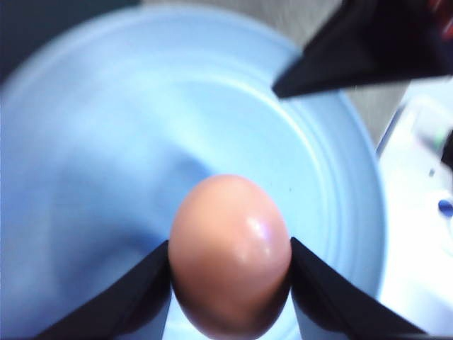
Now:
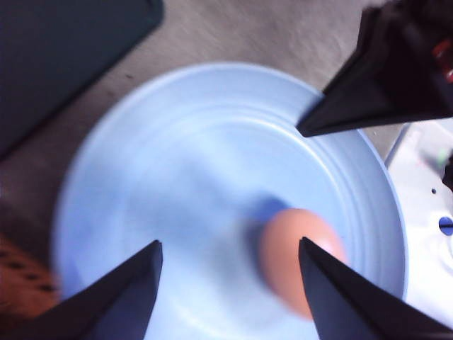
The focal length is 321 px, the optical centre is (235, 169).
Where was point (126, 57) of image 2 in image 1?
hidden
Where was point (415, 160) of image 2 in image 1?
[411, 141]
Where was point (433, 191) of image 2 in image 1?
[432, 172]
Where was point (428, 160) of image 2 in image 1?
[425, 141]
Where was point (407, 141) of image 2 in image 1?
[402, 122]
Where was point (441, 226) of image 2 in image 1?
[441, 208]
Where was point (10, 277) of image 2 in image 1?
out of view
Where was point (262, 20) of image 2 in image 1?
out of view
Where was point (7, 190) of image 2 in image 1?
out of view
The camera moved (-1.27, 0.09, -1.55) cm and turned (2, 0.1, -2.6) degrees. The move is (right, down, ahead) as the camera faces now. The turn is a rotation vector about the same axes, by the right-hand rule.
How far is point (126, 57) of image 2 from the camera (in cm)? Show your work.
In image 1: hidden, so can't triangulate
Depth ≈ 31.2 cm
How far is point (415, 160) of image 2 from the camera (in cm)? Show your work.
In image 1: (411, 141)
Lens distortion: small
With the camera's turn undone = (411, 141) rotated by (-2, -0.1, 2.6) degrees = (411, 160)
Disparity in x = 411 - 415 = -4 px, too small to triangulate
Depth ≈ 36.1 cm
